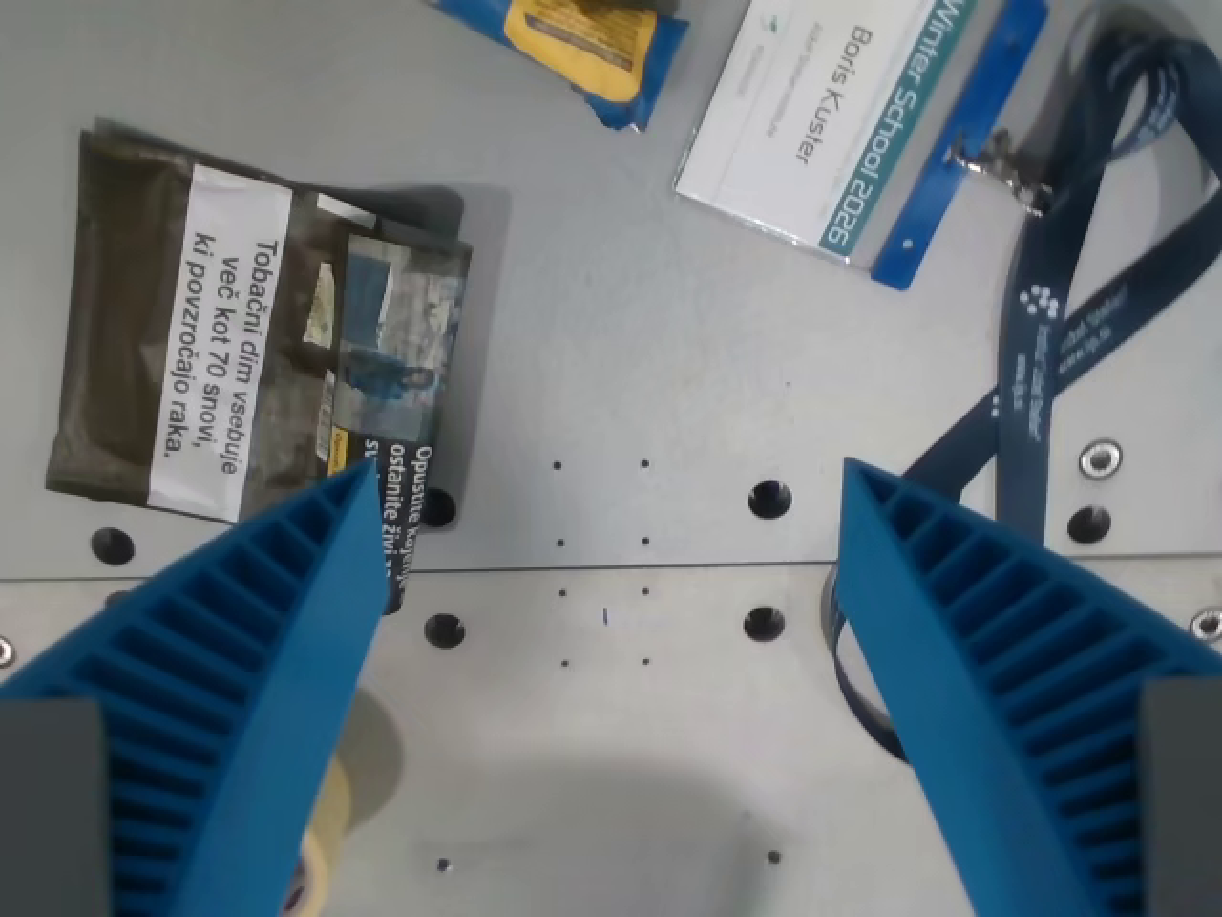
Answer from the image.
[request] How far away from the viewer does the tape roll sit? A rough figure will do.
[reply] 19 inches.
